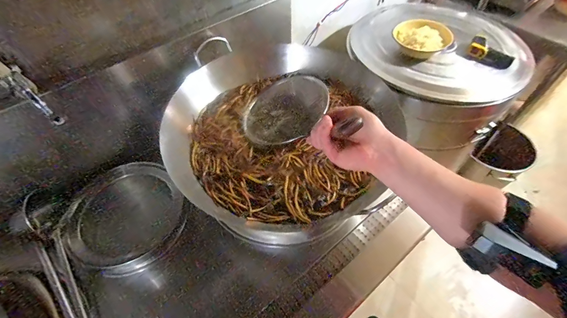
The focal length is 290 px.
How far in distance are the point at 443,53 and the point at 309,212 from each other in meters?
0.758

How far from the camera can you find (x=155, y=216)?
82.2 centimetres

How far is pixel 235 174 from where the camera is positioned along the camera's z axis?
69.0 centimetres

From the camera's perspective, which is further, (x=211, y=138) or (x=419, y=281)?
(x=419, y=281)

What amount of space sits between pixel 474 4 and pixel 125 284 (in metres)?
1.811

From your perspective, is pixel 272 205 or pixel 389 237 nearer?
pixel 272 205

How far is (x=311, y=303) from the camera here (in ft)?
2.362

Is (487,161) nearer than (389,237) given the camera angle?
No

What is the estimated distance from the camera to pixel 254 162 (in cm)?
71.0

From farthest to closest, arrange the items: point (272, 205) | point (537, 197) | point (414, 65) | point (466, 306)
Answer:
point (537, 197) → point (466, 306) → point (414, 65) → point (272, 205)

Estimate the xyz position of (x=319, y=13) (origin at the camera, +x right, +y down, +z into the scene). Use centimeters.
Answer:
(19.7, -79.3, 155.6)

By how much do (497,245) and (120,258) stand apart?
0.796m

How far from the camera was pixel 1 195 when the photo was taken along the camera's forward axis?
2.231ft

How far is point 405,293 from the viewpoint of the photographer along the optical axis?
4.319 ft

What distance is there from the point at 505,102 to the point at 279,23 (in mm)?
774

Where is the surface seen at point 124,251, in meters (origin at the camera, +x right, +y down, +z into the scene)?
(-0.414, 0.240, 0.757)

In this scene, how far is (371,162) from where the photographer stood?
0.383 metres

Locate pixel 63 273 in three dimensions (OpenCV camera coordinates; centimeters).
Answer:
(-51.2, 26.7, 68.1)

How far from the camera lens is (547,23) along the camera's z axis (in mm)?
1359

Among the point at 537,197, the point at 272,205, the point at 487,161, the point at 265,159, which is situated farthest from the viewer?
the point at 537,197

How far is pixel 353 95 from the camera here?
2.623ft

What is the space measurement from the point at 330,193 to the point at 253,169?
19.2cm

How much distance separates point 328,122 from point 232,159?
0.370m
